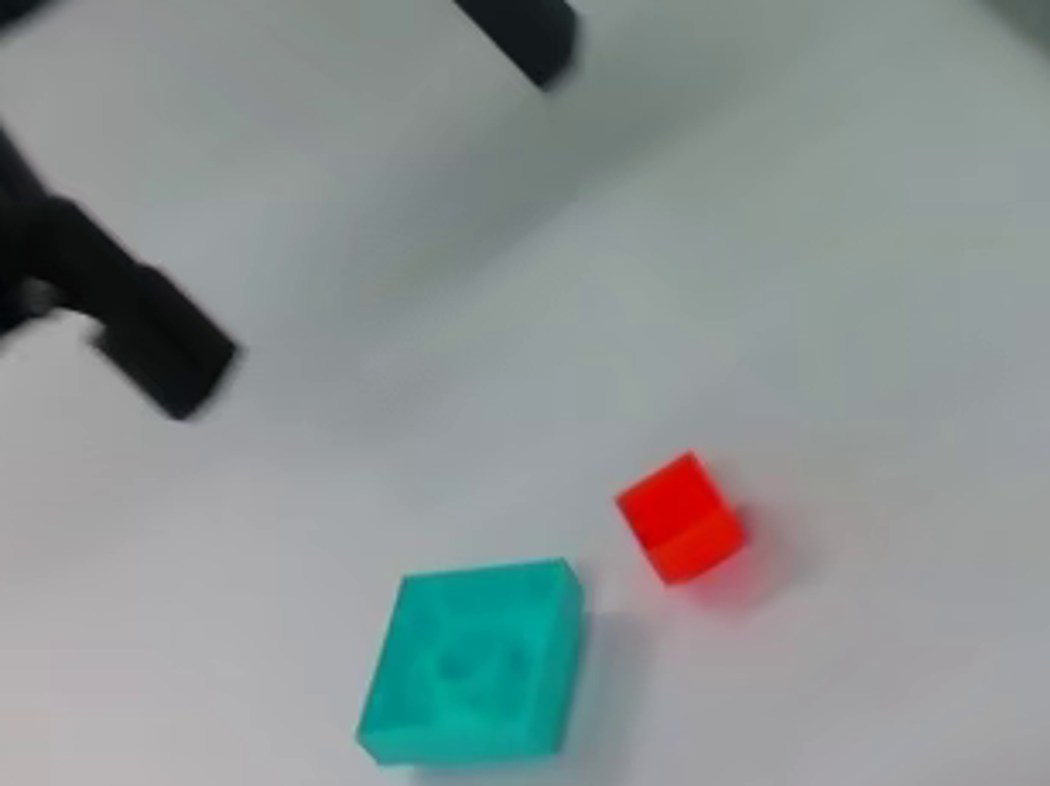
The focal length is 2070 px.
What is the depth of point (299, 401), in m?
0.415
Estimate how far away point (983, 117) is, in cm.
38.8
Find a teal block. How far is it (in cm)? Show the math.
Pixel: (477, 674)
Endpoints: (381, 664), (576, 664)
Size in the image = 576 - 381 = 195 px
Real size ≈ 3.3 cm
Depth = focal length * real size / size in the image = 2070 * 3.3 / 195 = 35.0 cm
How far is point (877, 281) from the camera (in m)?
0.368
